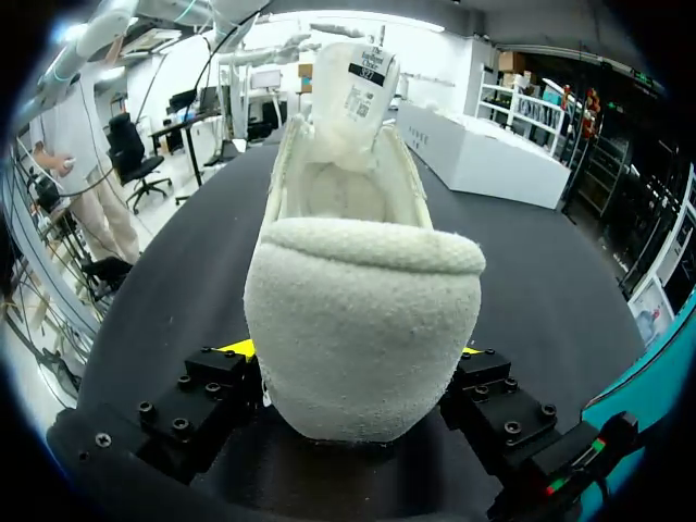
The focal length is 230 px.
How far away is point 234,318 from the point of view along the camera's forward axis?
0.146 metres

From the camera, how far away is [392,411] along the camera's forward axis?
0.060m

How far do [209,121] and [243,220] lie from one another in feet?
7.540

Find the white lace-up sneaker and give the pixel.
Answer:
(365, 325)

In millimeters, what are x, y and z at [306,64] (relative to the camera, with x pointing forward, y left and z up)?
(2812, 730, 3207)

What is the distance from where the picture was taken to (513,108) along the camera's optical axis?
241.7 cm

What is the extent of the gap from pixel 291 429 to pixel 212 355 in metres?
0.065

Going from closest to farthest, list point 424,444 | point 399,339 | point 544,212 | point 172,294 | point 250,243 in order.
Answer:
point 399,339 → point 424,444 → point 172,294 → point 250,243 → point 544,212

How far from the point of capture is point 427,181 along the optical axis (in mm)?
340

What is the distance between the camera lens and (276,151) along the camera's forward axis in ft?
1.370

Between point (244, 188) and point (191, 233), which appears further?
point (244, 188)

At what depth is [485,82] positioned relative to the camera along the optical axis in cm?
299.0

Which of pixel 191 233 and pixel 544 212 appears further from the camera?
pixel 544 212

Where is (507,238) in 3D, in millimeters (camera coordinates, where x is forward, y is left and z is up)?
(239, -197, 22)

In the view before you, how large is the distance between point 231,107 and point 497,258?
211.5 cm

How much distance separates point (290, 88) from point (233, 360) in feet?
14.371

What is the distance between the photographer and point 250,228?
223mm

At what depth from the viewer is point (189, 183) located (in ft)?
6.608
